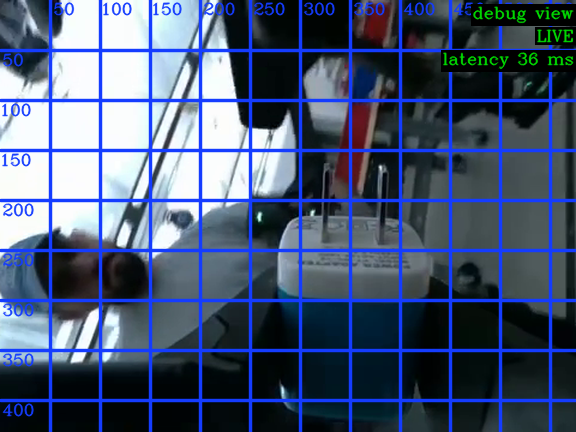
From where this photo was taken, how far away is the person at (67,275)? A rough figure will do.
0.7 m
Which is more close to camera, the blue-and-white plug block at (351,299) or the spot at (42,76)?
the blue-and-white plug block at (351,299)
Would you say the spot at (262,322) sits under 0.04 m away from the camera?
no
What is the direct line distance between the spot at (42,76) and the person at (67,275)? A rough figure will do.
2.2 m
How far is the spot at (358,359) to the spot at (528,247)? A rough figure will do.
2.3 m
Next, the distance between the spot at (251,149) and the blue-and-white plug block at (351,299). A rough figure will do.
3.7 m
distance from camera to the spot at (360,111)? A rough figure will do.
3.3 m
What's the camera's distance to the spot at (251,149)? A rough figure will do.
3.7 m
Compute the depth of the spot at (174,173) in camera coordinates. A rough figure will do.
3.1 m
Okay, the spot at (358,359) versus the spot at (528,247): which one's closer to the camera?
the spot at (358,359)
